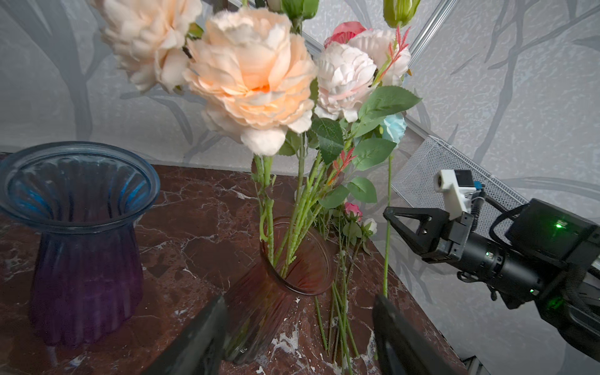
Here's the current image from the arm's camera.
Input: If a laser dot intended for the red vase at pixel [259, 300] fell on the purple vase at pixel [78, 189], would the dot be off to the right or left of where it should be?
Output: left
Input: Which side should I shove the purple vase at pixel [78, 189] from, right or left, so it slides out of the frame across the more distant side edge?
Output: left
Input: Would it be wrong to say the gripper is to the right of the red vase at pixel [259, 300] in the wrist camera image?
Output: no
